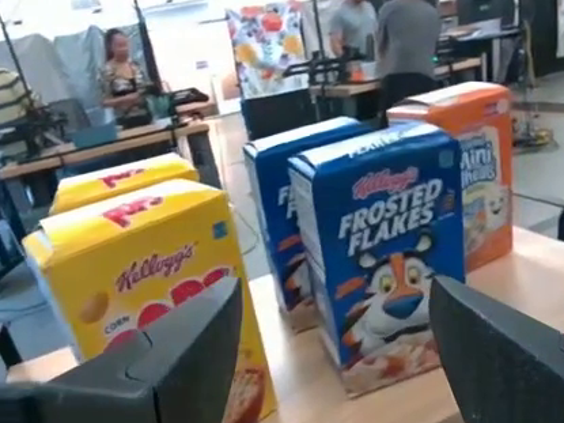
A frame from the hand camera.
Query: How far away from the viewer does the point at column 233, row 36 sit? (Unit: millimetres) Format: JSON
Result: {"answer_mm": 4776}
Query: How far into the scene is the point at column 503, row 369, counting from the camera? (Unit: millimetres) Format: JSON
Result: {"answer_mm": 72}
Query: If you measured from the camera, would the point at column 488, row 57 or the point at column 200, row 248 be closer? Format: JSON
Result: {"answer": "point at column 200, row 248"}
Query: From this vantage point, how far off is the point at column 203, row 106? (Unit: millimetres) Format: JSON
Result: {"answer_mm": 2922}
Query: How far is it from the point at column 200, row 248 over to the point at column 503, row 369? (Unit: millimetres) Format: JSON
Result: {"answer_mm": 129}
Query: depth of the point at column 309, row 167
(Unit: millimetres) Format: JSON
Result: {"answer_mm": 195}
